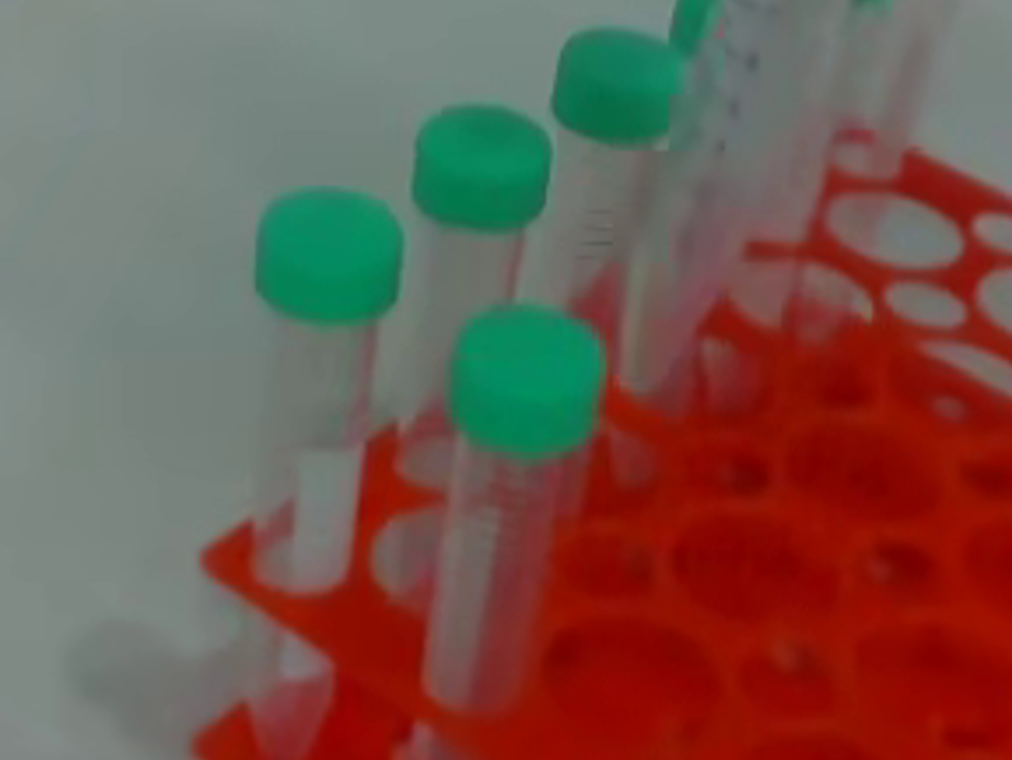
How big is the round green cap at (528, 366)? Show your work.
Real size ≈ 2.0 cm
Opposite edges: (528, 306), (528, 457)
Size in pixels = 457 − 306 = 151 px
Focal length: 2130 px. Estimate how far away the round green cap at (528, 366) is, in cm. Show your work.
Depth = focal length × real size ÷ size in pixels = 2130 × 2.0 ÷ 151 = 28.2 cm
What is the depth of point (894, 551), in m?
0.372
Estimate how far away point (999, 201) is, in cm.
45.5
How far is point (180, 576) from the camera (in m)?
0.409
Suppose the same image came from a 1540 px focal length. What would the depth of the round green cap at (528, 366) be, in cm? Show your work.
Depth = focal length × real size ÷ size in pixels = 1540 × 2.0 ÷ 151 = 20.4 cm
